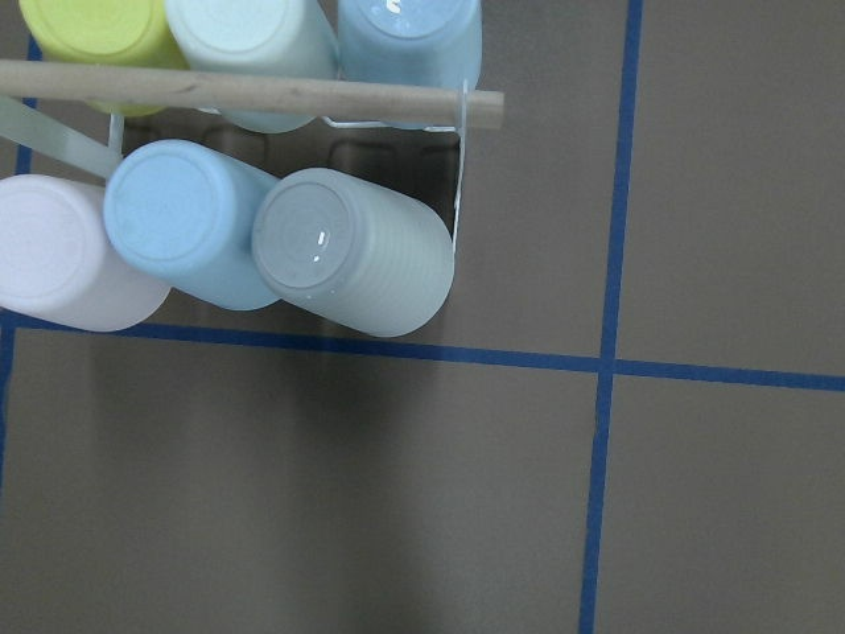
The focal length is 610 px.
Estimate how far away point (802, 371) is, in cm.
39.5
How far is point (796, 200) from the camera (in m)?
0.396
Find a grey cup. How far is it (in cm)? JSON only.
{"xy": [358, 263], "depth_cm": 24.1}
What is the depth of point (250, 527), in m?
0.402
